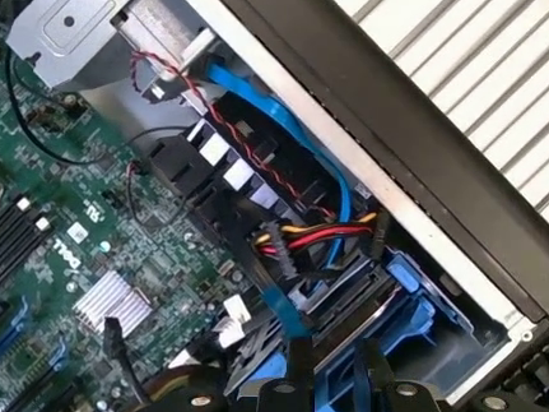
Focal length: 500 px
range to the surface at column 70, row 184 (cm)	39.1
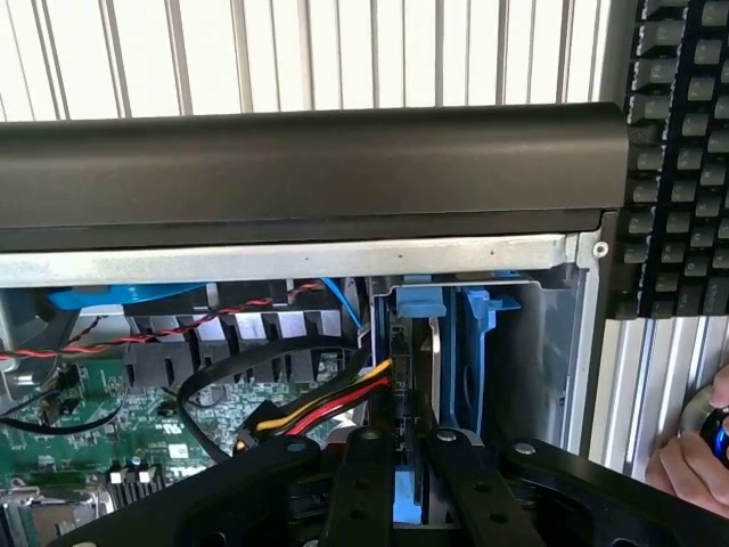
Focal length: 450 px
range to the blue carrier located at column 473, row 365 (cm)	19.8
